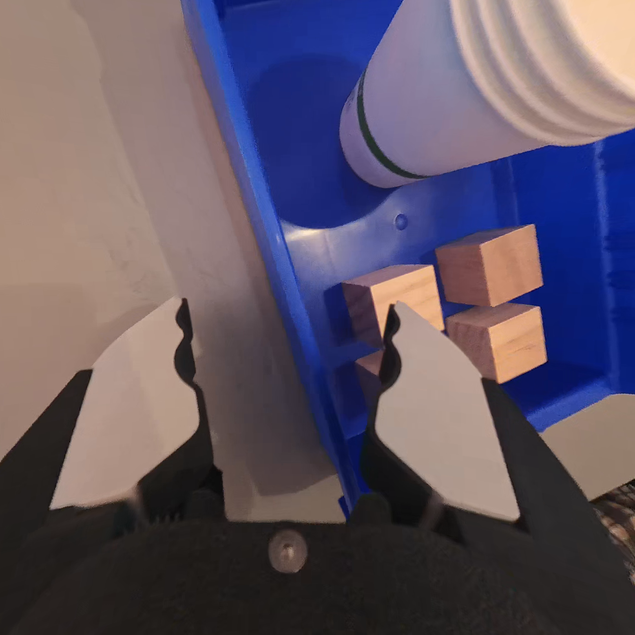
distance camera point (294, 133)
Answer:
Roughly 19.1 cm.
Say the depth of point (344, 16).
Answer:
Roughly 19.1 cm.
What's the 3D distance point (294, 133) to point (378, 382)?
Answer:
Roughly 15.2 cm.
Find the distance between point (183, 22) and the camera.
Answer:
Roughly 16.6 cm.
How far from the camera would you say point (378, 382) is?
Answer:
Roughly 19.5 cm.
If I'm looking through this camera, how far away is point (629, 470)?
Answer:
Roughly 33.9 cm.
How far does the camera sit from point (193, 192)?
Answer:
Roughly 17.8 cm.
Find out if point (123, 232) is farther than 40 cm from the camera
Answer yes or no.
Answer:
No.
